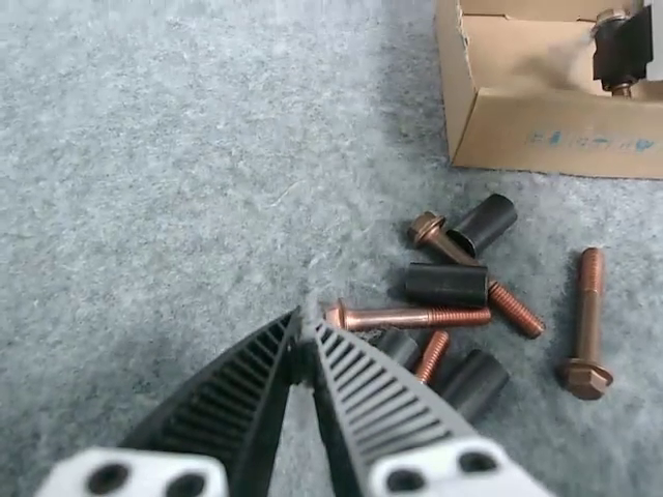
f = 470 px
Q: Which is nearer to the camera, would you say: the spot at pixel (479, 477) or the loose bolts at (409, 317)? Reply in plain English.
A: The nearer one is the spot at pixel (479, 477).
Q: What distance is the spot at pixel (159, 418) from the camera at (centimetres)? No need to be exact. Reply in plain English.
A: Depth: 9 cm.
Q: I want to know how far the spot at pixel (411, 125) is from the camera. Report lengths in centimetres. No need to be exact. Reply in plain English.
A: The spot at pixel (411, 125) sits about 28 cm away.
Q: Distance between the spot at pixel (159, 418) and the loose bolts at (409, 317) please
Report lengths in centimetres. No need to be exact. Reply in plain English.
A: ~13 cm
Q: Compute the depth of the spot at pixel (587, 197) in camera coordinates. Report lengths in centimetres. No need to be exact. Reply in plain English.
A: 25 cm.
